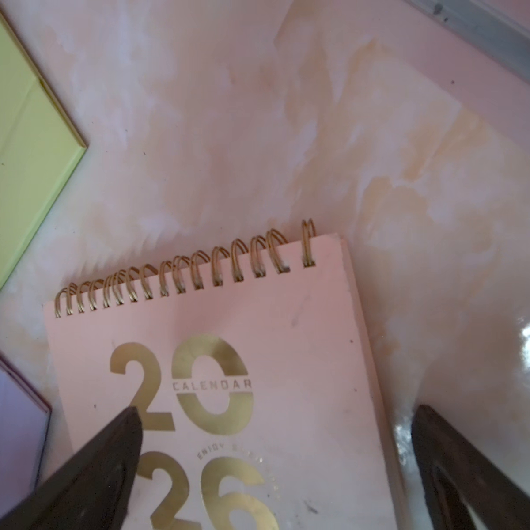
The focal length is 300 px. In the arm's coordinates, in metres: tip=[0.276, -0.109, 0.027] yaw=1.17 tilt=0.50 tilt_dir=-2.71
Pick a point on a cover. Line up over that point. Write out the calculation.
Cover: pixel (261, 321)
Spot straight below the gripper: (281, 415)
Error right in the picture: about -0.007 m
Error up in the picture: about 0.030 m
Picture right, in the arm's axes = (cos(yaw), sin(yaw)) = (cos(1.17), sin(1.17)) = (0.390, 0.921)
Picture up, in the arm's axes = (-sin(yaw), cos(yaw)) = (-0.921, 0.390)
Move = error right * picture right + error up * picture up = -0.007 * (0.390, 0.921) + 0.030 * (-0.921, 0.390) = (-0.030, 0.005) m
Goal = tip + move = (0.276, -0.109) + (-0.030, 0.005) = (0.246, -0.104) m
Length of the move = sqrt((-0.030)^2 + 0.005^2) = 0.030 m
Lined up before the move (within 0.02 m)? 0.030 >= 0.02, so no
